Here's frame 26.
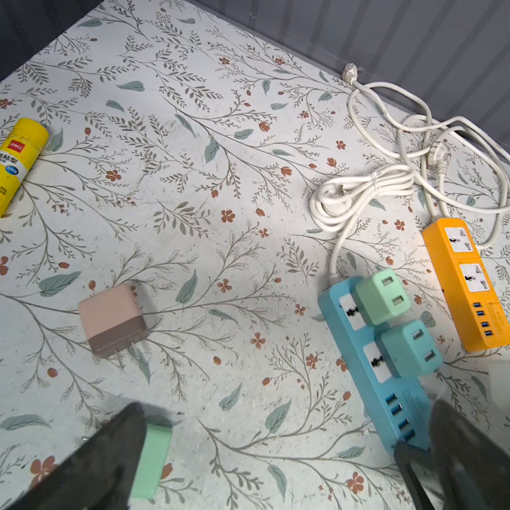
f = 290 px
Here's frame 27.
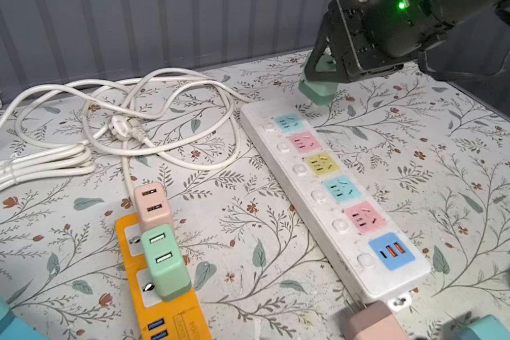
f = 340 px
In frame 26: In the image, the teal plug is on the right.
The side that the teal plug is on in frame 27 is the left.
